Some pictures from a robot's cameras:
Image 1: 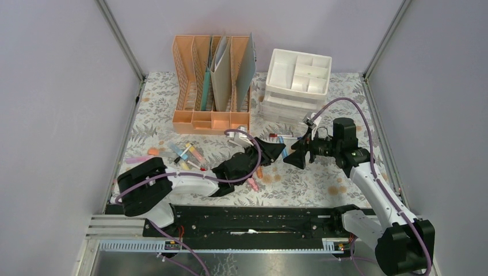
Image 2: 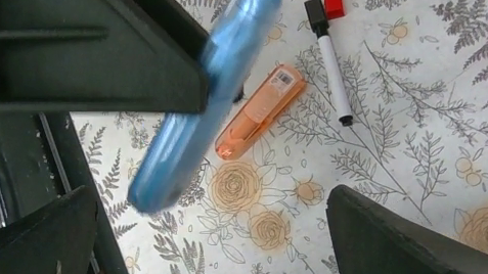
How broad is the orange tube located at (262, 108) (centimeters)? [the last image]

2.5

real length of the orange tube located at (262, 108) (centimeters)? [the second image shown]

8.6

